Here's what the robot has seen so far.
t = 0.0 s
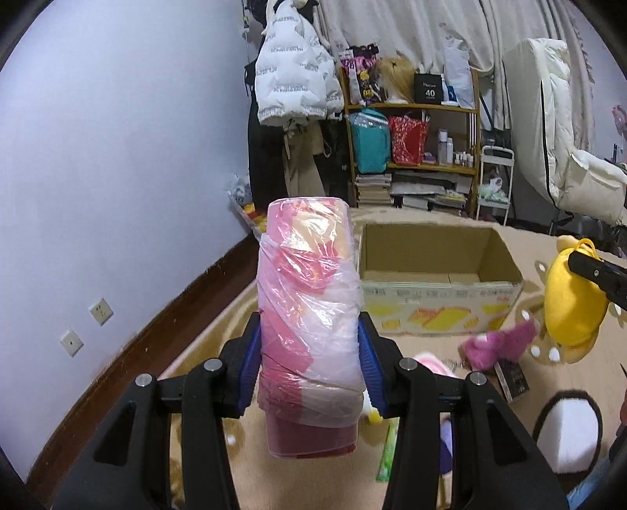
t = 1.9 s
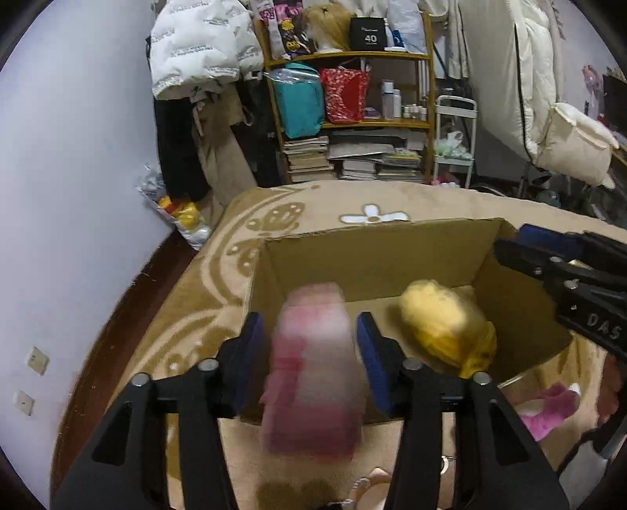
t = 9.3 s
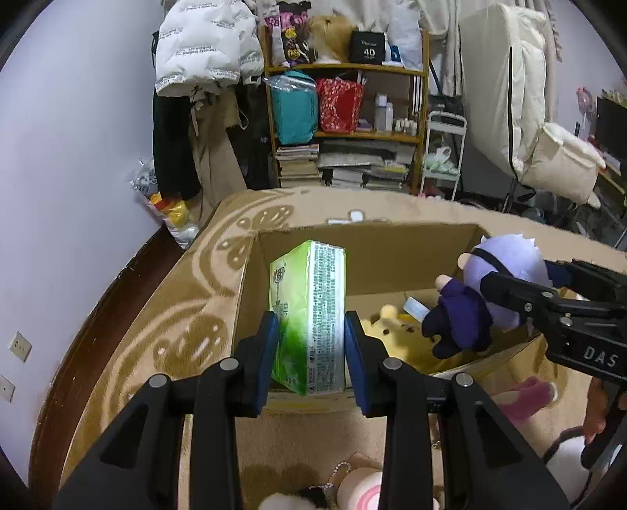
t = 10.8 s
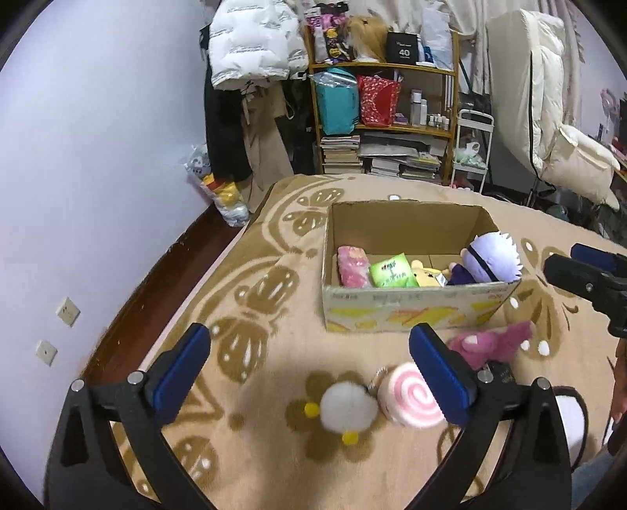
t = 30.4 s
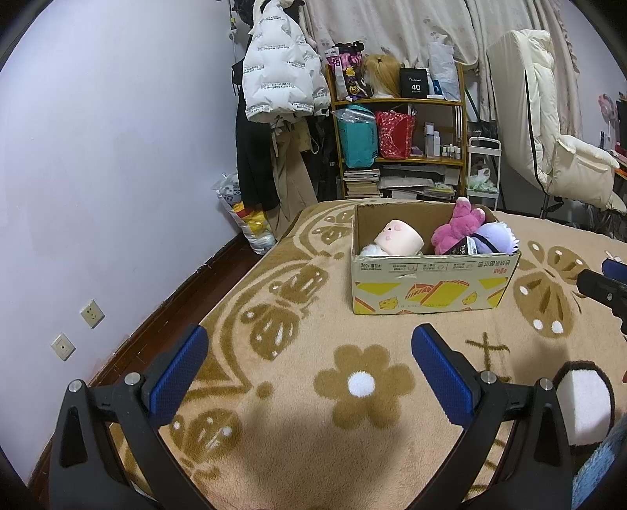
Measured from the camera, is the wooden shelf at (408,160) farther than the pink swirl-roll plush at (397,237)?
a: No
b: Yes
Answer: b
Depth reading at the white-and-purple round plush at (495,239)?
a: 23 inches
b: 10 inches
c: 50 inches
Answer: b
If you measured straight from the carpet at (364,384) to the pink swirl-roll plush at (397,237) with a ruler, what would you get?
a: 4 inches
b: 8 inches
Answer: b
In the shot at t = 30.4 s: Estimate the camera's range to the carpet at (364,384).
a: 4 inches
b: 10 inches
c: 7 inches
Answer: b
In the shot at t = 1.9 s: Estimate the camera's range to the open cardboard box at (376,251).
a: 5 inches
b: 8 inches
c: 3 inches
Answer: b
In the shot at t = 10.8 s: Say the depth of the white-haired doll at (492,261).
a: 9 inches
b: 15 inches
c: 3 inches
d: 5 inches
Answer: a
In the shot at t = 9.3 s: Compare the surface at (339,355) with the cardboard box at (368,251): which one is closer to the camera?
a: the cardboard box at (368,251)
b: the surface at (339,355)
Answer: b
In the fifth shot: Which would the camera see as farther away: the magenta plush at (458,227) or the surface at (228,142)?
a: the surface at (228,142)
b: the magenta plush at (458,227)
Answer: a
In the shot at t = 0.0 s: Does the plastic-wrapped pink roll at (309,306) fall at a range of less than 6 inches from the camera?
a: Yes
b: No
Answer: a
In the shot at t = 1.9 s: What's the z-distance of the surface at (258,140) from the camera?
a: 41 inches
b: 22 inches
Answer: a
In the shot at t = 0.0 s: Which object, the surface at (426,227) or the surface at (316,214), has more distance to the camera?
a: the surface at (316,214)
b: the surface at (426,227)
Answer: b
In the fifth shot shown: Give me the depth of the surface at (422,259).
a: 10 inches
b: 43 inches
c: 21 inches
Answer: a
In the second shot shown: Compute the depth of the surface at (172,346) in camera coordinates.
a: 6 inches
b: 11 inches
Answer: b
